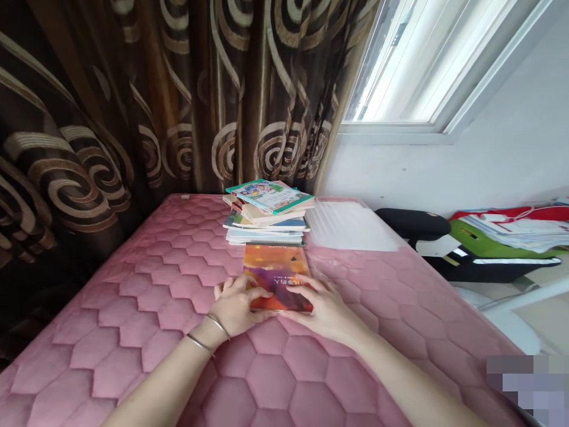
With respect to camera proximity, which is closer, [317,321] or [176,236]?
[317,321]

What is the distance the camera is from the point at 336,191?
1.045 meters

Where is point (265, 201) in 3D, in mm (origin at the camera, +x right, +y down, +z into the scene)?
(-53, -42, 489)

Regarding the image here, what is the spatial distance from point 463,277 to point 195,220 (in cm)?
162.7

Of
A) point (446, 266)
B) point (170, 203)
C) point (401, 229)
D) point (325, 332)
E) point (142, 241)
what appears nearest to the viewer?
point (325, 332)

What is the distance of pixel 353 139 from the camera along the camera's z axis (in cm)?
86.4

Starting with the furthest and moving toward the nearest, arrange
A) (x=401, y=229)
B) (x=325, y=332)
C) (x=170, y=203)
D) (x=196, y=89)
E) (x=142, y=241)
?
(x=401, y=229), (x=170, y=203), (x=196, y=89), (x=142, y=241), (x=325, y=332)

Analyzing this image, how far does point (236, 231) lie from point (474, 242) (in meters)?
1.433

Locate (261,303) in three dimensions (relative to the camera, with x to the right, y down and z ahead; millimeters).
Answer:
(-46, 228, 354)

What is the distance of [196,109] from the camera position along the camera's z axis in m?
0.556

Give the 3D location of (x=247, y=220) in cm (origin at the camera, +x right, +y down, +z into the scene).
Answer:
(-10.3, 2.5, 49.1)

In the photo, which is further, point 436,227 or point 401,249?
point 436,227

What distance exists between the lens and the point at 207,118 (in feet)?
1.906

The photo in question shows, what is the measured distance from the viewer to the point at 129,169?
45.4cm

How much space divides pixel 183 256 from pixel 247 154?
21.23 inches

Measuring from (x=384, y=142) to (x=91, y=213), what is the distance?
107.4 centimetres

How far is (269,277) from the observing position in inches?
16.02

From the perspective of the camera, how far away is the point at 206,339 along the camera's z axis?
242 millimetres

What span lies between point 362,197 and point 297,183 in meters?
0.443

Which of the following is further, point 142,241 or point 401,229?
point 401,229

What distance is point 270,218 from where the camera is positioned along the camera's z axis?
46.7 centimetres

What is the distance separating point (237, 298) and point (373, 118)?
55.54 inches

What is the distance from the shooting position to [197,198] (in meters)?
0.721
